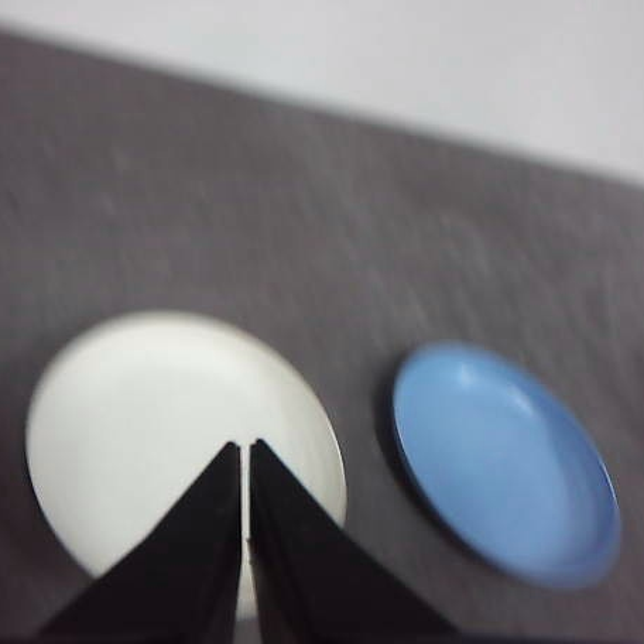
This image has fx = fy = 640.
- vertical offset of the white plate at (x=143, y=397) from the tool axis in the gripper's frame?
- Down by 138 mm.
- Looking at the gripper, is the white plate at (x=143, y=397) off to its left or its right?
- Left.
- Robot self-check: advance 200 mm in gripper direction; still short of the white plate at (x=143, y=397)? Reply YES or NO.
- YES.
